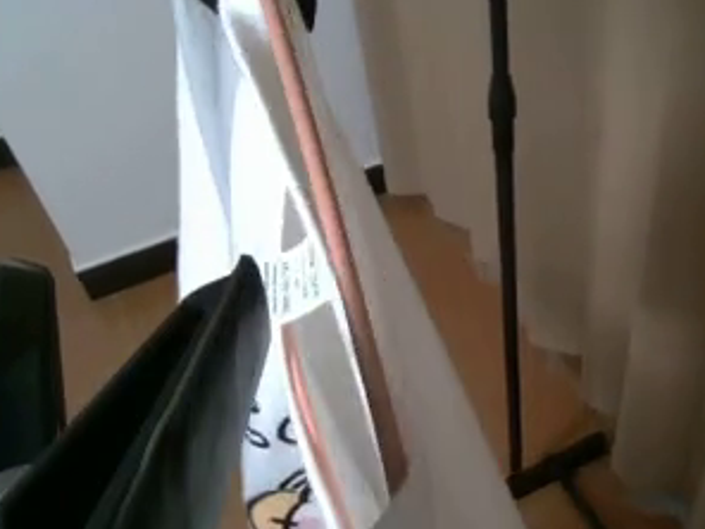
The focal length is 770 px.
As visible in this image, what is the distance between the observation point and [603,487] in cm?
132.8

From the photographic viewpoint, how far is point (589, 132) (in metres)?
1.03

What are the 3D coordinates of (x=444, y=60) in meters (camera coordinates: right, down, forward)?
(0.157, -0.338, 1.300)

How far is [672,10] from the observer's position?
0.77 meters

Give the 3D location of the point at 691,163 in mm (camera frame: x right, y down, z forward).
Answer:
(391, -120, 847)

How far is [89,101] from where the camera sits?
1.70m

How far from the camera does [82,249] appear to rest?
1872 millimetres

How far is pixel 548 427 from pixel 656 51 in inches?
32.78

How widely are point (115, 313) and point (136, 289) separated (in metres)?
0.08

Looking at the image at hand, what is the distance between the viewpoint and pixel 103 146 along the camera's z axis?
69.07 inches

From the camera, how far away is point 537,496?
1.35m

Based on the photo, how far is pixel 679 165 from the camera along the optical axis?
86.1 cm

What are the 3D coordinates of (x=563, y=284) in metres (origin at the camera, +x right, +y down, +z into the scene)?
(0.369, 0.033, 1.309)

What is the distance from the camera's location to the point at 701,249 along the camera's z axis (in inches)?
34.97

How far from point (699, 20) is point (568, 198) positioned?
1.406 feet

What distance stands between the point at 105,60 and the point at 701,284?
1.25 metres
